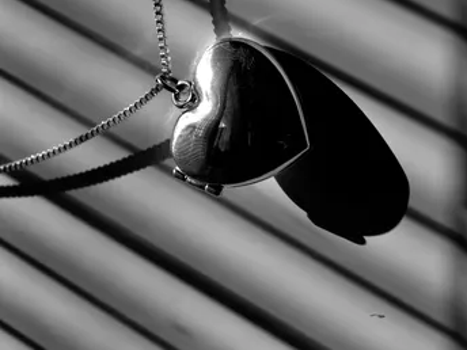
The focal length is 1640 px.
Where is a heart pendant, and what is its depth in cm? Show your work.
Position in the image: (238, 120)
Endpoints: (215, 194), (259, 45)
Size in the image = √((259 - 215)² + (194 - 45)²) = 155 px
True size ≈ 2.2 cm
Distance = focal length × true size / size in the image = 1640 × 2.2 / 155 = 23.3 cm
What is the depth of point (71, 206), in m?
0.272
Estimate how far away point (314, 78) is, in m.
0.239
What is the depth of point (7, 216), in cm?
28.1
